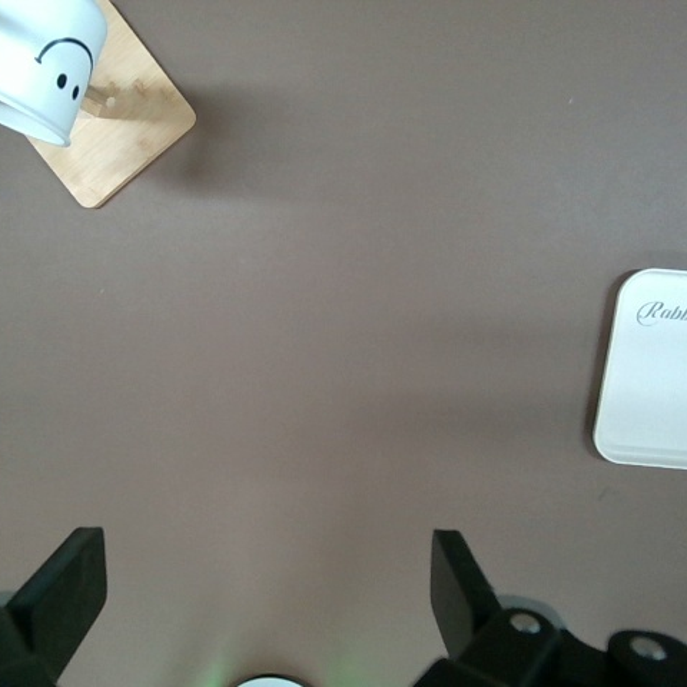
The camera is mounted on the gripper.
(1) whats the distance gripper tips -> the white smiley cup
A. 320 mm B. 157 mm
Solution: A
